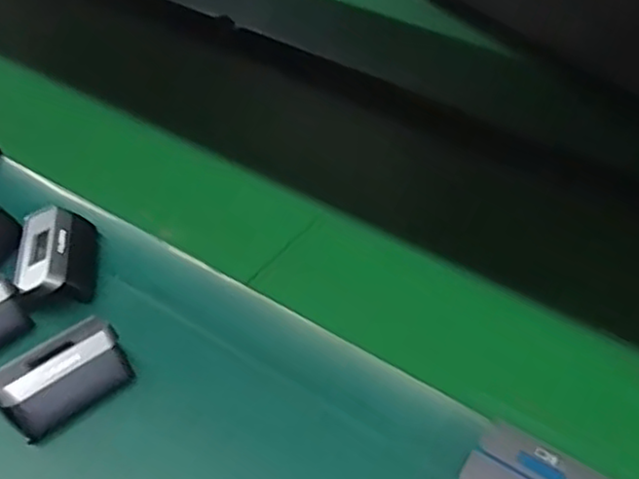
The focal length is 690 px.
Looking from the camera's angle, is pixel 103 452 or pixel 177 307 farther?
pixel 177 307

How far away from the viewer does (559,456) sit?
38.9 centimetres

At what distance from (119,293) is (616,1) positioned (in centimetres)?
66.3

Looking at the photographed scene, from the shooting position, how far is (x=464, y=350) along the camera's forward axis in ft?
4.025

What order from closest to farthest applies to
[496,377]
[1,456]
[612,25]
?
[1,456] → [612,25] → [496,377]

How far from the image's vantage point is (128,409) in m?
0.405

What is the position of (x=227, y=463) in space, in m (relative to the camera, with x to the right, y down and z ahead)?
(-0.052, 0.127, 0.390)

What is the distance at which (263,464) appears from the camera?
392mm

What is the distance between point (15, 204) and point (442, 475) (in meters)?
0.401

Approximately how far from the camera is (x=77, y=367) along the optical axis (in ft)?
1.298

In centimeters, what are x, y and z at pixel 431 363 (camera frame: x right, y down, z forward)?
(20.5, 22.8, 127.3)

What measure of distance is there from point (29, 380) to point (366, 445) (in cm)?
19.4

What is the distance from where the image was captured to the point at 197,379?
0.430 m

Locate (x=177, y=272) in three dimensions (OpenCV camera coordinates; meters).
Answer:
(-0.100, 0.023, 0.486)

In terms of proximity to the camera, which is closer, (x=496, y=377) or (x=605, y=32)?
(x=605, y=32)

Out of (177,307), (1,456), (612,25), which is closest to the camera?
(1,456)

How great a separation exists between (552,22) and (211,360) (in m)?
0.633

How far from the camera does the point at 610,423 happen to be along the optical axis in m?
1.049

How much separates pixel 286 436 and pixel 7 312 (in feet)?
0.624

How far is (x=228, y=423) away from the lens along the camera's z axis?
1.346 ft

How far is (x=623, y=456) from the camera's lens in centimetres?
104.0

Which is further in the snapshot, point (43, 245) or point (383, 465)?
point (43, 245)

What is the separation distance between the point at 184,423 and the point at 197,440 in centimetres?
1.4
